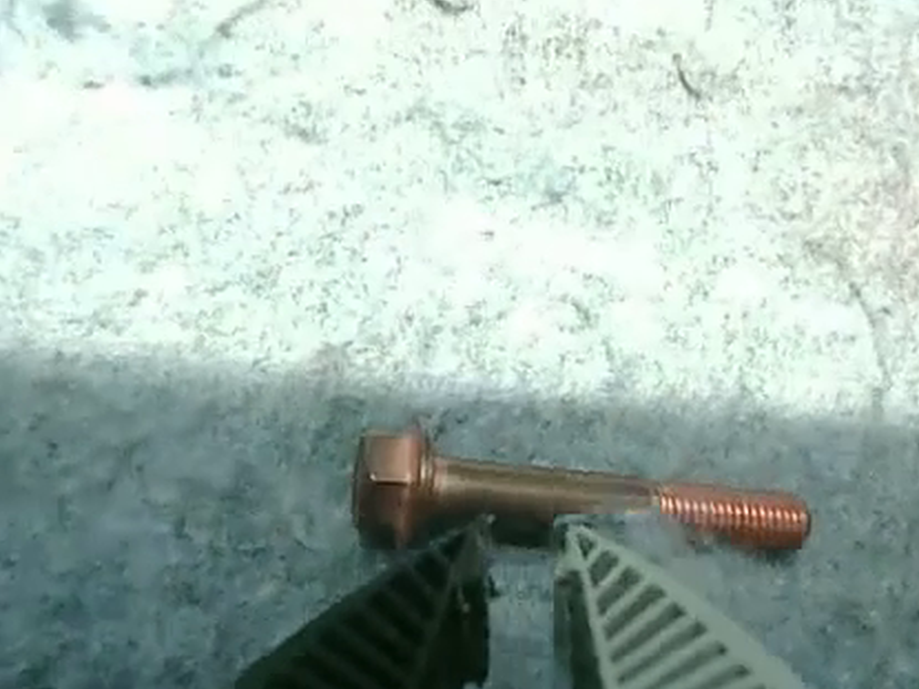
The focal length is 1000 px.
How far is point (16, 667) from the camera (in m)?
0.144
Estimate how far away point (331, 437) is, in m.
0.155
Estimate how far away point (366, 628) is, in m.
0.112
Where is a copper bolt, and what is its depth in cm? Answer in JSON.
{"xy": [401, 484], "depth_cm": 14.2}
